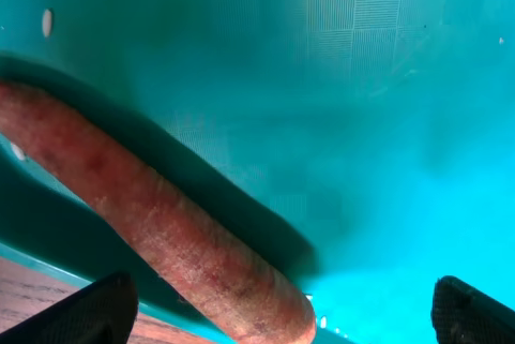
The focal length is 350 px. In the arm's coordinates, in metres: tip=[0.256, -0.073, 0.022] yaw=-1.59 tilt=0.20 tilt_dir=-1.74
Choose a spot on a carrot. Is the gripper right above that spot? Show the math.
Carrot: at (222, 277)
Going straight down, the gripper lands at: (266, 221)
Error right in the picture ≈ -0.016 m
Error up in the picture ≈ 0.000 m
Picture right, in the arm's axes = (cos(yaw), sin(yaw)) = (cos(-1.59), sin(-1.59)) = (-0.019, -1.000)
Picture up, in the arm's axes = (-sin(yaw), cos(yaw)) = (1.000, -0.019)
Move = error right × picture right + error up × picture up = -0.016 × (-0.019, -1.000) + 0.000 × (1.000, -0.019) = (0.000, 0.016) m
Target = tip + move = (0.256, -0.073) + (0.000, 0.016) = (0.256, -0.057) m
Length of the move = √(0.000² + 0.016²) = 0.016 m
Lined up (within 0.02 m)? 0.016 < 0.02, so yes
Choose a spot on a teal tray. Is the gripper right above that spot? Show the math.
Teal tray: at (378, 111)
Going straight down, the gripper lands at: (266, 221)
Error right in the picture ≈ 0.036 m
Error up in the picture ≈ 0.039 m
Picture right, in the arm's axes = (cos(yaw), sin(yaw)) = (cos(-1.59), sin(-1.59)) = (-0.019, -1.000)
Picture up, in the arm's axes = (-sin(yaw), cos(yaw)) = (1.000, -0.019)
Move = error right × picture right + error up × picture up = 0.036 × (-0.019, -1.000) + 0.039 × (1.000, -0.019) = (0.038, -0.037) m
Target = tip + move = (0.256, -0.073) + (0.038, -0.037) = (0.294, -0.110) m
Length of the move = √(0.038² + (-0.037)²) = 0.053 m
Lined up (within 0.02 m)? 0.053 ≥ 0.02, so no
